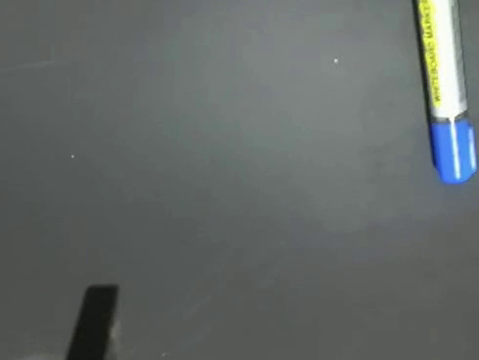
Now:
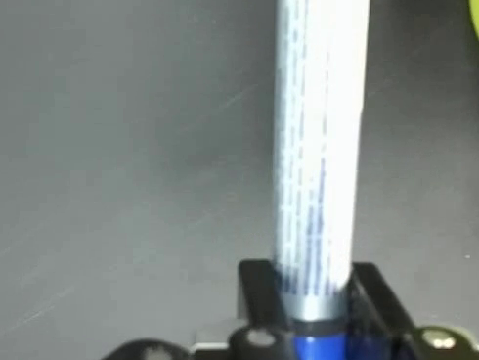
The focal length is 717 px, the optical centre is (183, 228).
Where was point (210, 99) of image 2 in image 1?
[359, 110]
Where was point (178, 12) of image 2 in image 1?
[323, 59]
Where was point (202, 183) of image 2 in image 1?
[365, 167]
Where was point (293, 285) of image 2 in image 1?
moved
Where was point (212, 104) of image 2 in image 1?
[361, 113]
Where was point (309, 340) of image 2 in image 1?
moved
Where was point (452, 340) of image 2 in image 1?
on the gripper
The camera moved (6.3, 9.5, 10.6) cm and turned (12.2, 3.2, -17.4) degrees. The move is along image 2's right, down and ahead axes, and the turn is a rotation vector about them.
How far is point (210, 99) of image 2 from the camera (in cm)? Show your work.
Match in image 1: (359, 110)
Lens distortion: small
Corrected for the turn = (359, 110) rotated by (-12.2, -3.2, 17.4) degrees = (321, 313)
Parallax in y = 313 - 99 = 214 px
Pixels from centre = 313 - 228 = 85 px
Depth = (focal length * move down - pixels from centre * move ahead) / parallax = (717 * 9.5 - 85 * 10.6) / 214 = (6811.5 - 901) / 214 = 5910.5 / 214 = 27.6 cm
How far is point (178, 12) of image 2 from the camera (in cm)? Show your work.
Match in image 1: (323, 59)
Lens distortion: small
Corrected for the turn = (323, 59) rotated by (-12.2, -3.2, 17.4) degrees = (300, 255)
Parallax in y = 255 - 12 = 243 px
Pixels from centre = 255 - 228 = 27 px
Depth = (focal length * move down - pixels from centre * move ahead) / parallax = (717 * 9.5 - 27 * 10.6) / 243 = (6811.5 - 286.2) / 243 = 6525.3 / 243 = 26.9 cm
